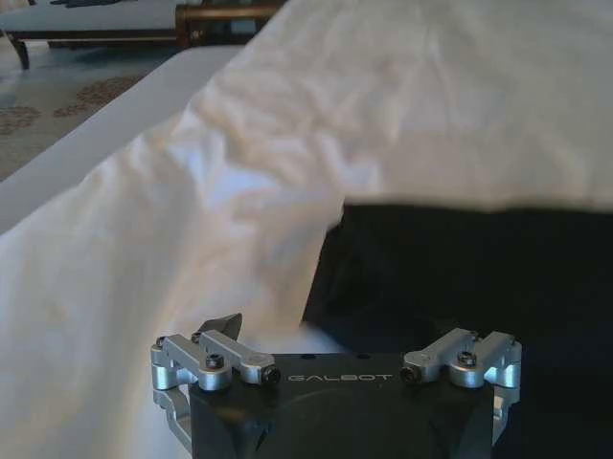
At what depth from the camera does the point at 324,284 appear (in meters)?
0.258

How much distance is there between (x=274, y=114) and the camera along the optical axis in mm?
494

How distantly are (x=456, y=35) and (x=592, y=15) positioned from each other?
1.160 ft

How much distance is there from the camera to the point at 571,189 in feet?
1.148

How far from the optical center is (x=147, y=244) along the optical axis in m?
0.306

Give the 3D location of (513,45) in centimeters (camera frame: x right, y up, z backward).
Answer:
(37.7, 34.8, -69.0)

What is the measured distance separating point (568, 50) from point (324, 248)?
2.201 ft

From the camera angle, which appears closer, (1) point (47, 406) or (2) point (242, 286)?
(1) point (47, 406)

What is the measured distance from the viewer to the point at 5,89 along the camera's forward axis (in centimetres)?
264.2

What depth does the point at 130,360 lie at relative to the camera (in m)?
0.231

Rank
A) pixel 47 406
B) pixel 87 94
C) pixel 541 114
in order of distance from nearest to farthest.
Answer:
pixel 47 406 → pixel 541 114 → pixel 87 94

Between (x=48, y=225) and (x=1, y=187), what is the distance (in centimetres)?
59.2

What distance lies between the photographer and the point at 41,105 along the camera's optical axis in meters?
2.376

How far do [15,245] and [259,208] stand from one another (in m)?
0.188

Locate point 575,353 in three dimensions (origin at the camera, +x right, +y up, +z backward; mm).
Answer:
(145, -65, -204)

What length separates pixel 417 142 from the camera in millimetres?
425

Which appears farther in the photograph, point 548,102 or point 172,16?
point 172,16

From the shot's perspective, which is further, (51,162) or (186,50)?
(186,50)

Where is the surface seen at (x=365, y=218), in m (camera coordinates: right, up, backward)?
(0.044, 0.012, -0.292)

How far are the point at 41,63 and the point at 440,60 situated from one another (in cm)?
368.4

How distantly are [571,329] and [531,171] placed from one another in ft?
0.694

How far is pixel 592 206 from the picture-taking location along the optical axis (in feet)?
1.081

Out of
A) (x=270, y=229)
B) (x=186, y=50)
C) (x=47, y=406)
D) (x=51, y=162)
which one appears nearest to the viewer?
(x=47, y=406)
